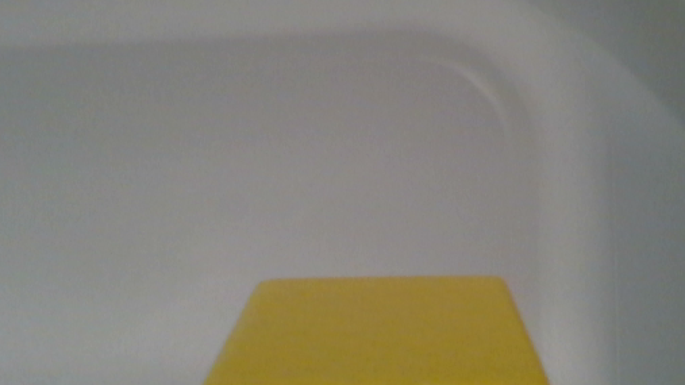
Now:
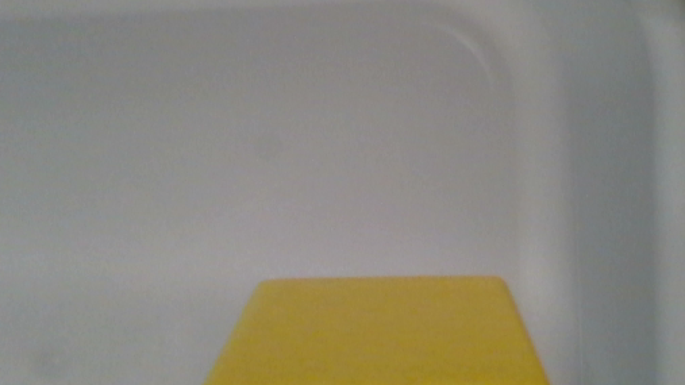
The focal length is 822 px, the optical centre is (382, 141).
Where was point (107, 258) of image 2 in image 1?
[38, 339]
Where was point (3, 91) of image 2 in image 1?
out of view
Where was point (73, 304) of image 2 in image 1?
out of view
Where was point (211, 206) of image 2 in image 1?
[164, 276]
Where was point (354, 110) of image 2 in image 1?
[340, 161]
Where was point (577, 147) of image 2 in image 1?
[615, 211]
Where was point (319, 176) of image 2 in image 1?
[297, 241]
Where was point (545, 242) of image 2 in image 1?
[573, 324]
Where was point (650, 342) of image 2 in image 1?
out of view
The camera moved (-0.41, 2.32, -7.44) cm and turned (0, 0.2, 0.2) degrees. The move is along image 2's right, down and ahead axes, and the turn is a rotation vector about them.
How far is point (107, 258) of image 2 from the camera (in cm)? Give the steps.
In image 1: (38, 339)
Lens distortion: small
With the camera's turn undone = (38, 339) rotated by (0, -0.2, -0.2) degrees = (35, 340)
Parallax in y = 340 − 258 = 82 px
Pixels from centre = 340 − 141 = 199 px
Depth = (focal length × move down − pixels from centre × move ahead) / parallax = (822 × 2.32 − 199 × (-7.44)) / 82 = (1907.04 − (-1480.56)) / 82 = 3387.6 / 82 = 41.3 cm
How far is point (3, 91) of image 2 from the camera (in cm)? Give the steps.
In image 1: out of view, so can't triangulate
Estimated depth ≈ 40.5 cm
